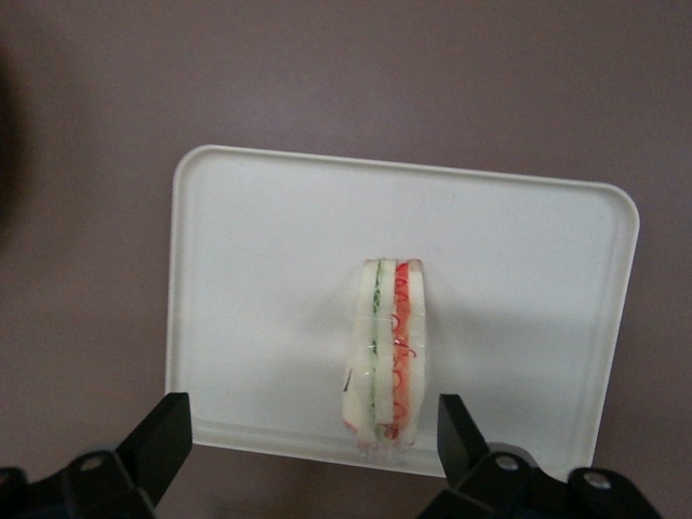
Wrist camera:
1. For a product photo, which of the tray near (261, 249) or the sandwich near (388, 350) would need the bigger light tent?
the tray
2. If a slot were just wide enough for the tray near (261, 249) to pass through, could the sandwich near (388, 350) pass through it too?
yes
